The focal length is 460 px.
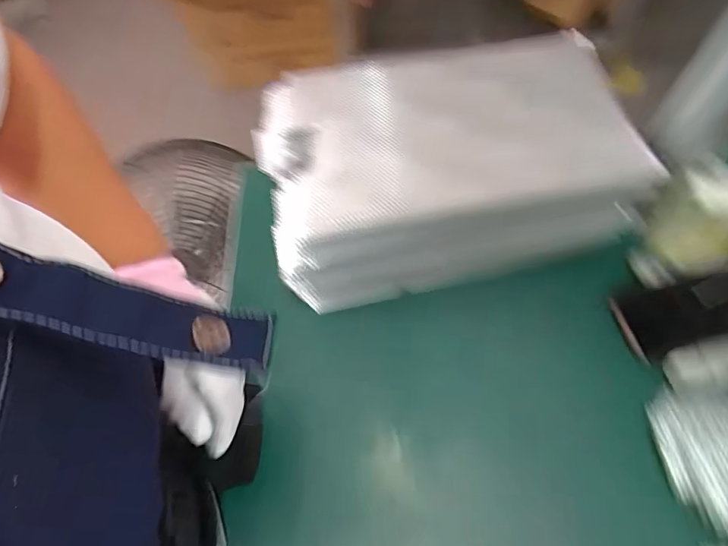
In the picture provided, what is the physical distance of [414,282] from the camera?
0.504 m

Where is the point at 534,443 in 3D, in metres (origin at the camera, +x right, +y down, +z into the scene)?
(0.190, 0.191, 0.518)

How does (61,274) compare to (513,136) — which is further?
(513,136)

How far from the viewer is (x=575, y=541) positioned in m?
0.505

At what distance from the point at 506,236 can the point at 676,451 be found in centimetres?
24.0

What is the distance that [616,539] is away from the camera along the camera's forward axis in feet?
1.626

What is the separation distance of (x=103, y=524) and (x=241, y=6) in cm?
178.3

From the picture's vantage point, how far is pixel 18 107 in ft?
0.984

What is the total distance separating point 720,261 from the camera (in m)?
0.490

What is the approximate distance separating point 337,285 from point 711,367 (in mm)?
380

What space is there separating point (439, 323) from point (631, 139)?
26.6cm

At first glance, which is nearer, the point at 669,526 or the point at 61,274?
the point at 61,274

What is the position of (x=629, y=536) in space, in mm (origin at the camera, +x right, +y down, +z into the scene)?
(282, 280, 493)

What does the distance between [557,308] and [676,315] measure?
32.2 cm

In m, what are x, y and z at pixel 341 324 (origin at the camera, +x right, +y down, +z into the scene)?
(-0.025, 0.057, 0.511)

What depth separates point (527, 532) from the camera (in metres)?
0.514

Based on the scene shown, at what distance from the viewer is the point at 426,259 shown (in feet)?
1.499

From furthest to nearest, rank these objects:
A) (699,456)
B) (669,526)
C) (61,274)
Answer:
(669,526), (699,456), (61,274)

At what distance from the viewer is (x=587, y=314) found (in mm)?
497

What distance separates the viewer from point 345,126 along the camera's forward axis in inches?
18.44

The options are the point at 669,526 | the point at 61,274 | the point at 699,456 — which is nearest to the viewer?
the point at 61,274

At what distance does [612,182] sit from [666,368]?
19.5 centimetres

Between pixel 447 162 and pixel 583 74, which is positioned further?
pixel 583 74
